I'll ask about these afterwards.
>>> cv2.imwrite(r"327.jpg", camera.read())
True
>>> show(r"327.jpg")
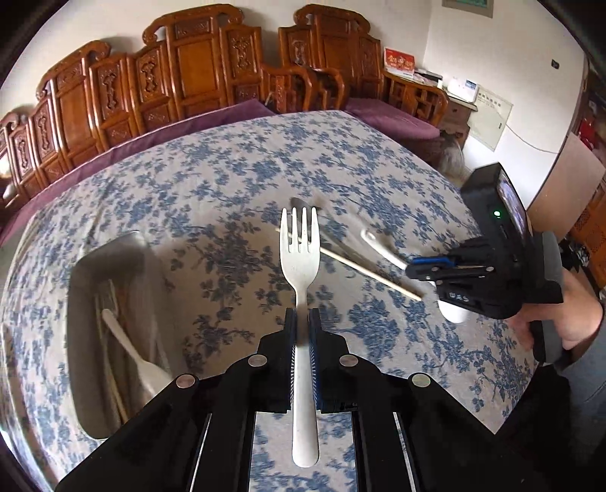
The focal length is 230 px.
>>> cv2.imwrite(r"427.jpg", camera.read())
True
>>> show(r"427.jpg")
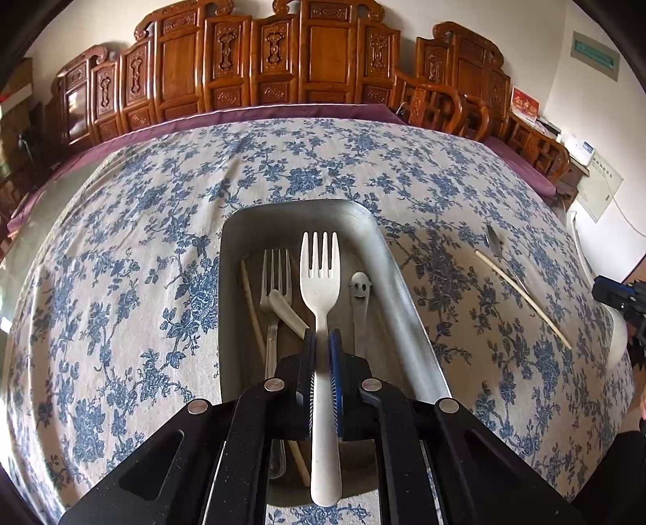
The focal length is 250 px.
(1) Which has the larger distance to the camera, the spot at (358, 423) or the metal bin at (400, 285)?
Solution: The metal bin at (400, 285)
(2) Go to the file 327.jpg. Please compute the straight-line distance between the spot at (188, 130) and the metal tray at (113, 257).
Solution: 32.0 in
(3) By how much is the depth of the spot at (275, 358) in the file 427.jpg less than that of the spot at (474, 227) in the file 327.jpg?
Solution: 6.3 in
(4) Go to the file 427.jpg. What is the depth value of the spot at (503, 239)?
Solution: 11.3 in
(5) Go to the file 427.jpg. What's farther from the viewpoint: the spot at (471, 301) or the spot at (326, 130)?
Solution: The spot at (326, 130)
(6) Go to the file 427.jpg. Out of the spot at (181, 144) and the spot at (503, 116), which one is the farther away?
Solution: The spot at (503, 116)
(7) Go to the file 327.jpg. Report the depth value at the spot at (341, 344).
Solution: 3.5 in
